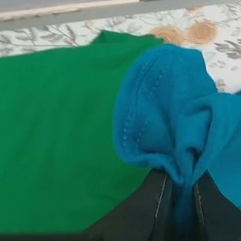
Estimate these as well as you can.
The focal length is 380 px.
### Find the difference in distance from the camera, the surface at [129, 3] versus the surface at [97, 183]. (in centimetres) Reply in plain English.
Close to 10.4 cm.

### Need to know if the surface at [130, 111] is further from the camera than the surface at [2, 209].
No

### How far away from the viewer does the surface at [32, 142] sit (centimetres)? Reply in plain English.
About 37.0 cm from the camera.

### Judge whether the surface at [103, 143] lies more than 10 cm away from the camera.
Yes

